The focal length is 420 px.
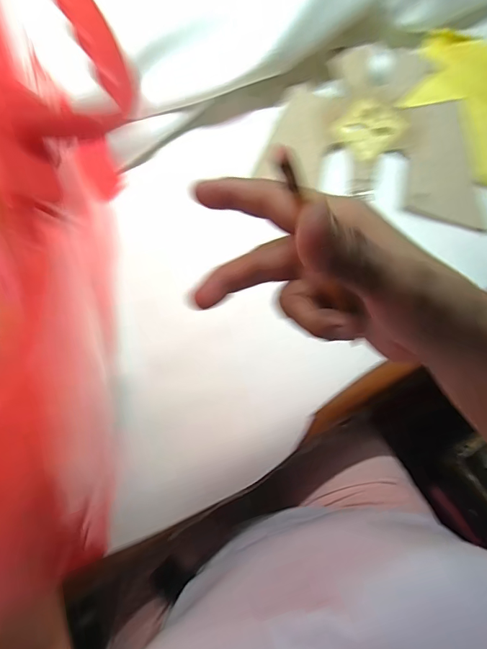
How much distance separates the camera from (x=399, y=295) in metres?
0.162

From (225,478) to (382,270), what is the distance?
0.928ft

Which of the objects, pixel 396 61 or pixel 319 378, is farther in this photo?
pixel 396 61

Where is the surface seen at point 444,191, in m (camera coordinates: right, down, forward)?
(0.222, -0.148, 0.459)

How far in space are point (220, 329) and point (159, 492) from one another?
16.0 centimetres

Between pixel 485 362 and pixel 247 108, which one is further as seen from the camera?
pixel 247 108

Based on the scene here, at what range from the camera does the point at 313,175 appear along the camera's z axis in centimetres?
47.7

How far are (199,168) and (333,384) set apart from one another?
0.282 meters

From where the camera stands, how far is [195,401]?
1.296ft

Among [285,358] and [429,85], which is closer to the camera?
[285,358]

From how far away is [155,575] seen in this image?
0.441m

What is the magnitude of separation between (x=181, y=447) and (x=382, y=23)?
20.97 inches

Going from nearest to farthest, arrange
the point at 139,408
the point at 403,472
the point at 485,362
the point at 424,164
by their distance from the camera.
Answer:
the point at 485,362 < the point at 139,408 < the point at 424,164 < the point at 403,472

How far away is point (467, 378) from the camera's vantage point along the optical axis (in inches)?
8.65

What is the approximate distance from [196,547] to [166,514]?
5.47 inches

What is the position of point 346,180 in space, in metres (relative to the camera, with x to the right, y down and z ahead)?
(0.118, -0.164, 0.475)

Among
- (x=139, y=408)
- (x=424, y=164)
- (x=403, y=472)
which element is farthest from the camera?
(x=403, y=472)

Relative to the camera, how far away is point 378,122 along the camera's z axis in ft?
1.554

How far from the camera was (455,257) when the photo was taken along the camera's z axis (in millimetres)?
443

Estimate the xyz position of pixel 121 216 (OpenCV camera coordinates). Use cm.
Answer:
(-13.5, -11.9, 45.9)

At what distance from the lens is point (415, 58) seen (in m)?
0.489

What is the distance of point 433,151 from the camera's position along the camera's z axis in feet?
1.496

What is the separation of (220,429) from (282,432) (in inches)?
2.29
